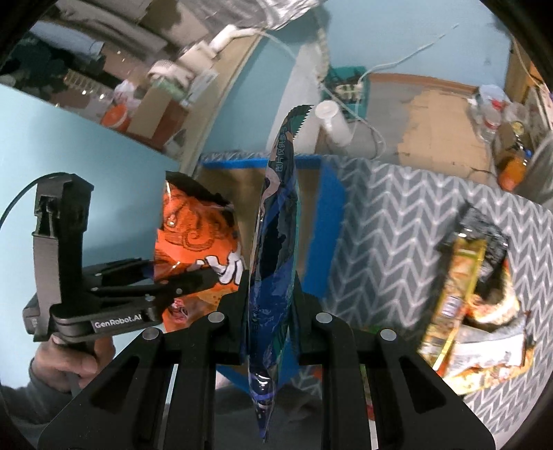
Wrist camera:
Q: How far is the box located at (242, 180) from me, looking through this camera?
A: approximately 15.2 in
Q: i need the depth for the grey chevron cloth located at (397, 225)
A: approximately 10.1 in
Q: Need depth of pixel (401, 318) from the camera.
A: approximately 8.9 in
Q: What distance separates the grey chevron cloth located at (397, 225) from the orange bag located at (197, 239)?
A: approximately 10.1 in
Q: How much further from the lens than the teal-and-blue snack bag located at (277, 249) is the orange bag located at (197, 239)?
A: approximately 3.0 in
Q: Of the white cup located at (334, 121) and pixel (385, 171), which is a longer way from the camera?
A: the white cup located at (334, 121)
